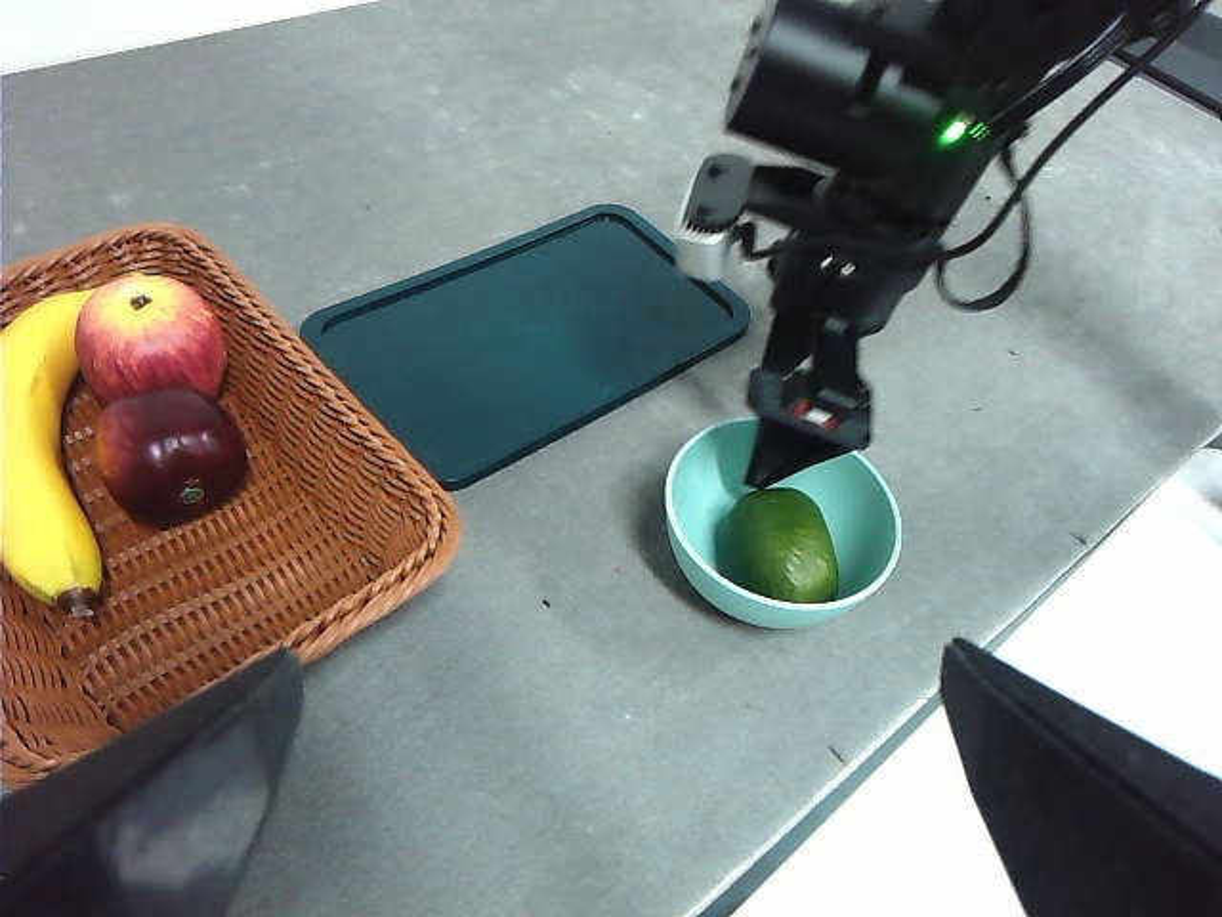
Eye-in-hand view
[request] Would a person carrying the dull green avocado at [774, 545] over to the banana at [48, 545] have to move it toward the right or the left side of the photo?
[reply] left
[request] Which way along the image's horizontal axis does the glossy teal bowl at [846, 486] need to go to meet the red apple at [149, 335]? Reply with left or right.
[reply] left
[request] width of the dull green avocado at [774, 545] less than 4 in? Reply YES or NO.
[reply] YES
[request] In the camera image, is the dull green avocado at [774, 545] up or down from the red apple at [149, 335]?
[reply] down
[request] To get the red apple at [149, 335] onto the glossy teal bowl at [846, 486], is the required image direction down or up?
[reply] down
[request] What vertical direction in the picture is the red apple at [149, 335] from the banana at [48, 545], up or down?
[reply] up
